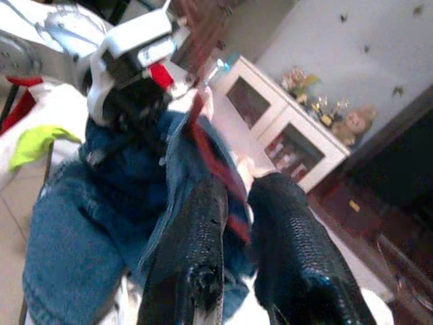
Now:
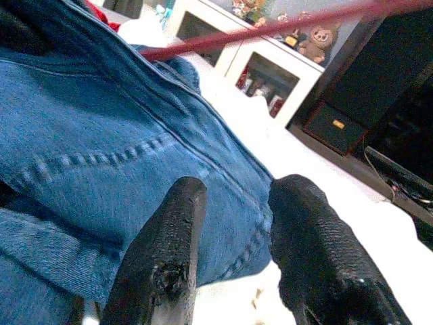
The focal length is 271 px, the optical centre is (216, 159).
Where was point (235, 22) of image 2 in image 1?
[279, 95]
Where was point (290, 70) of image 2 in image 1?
[318, 146]
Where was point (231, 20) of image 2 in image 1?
[276, 92]
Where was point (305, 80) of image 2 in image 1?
[330, 158]
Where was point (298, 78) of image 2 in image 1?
[324, 155]
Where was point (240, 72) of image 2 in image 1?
[274, 137]
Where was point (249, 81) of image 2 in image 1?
[281, 146]
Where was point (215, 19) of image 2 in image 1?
[262, 89]
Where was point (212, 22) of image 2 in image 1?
[259, 90]
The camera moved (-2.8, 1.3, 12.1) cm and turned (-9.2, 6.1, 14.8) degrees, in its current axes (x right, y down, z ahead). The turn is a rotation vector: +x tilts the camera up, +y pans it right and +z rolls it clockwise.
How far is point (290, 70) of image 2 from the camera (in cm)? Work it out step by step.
In image 1: (318, 146)
Lens distortion: small
With the camera's turn undone = (318, 146) rotated by (9.2, -6.1, -14.8) degrees = (277, 81)
Shift in x = 277 - 290 = -13 px
Pixels from centre = 277 - 216 = 61 px
Depth = (focal length * move right - pixels from centre * move ahead) / shift = (271 * (-2.8) - 61 * 12.1) / (-13) = (-758.8 - 738.1) / (-13) = -1496.9 / (-13) = 115.1 cm
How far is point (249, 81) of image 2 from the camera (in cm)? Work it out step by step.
In image 1: (281, 146)
Lens distortion: small
With the camera's turn undone = (281, 146) rotated by (9.2, -6.1, -14.8) degrees = (242, 90)
Shift in y = 90 - 81 = 9 px, too small to triangulate
Depth ~ 131.7 cm
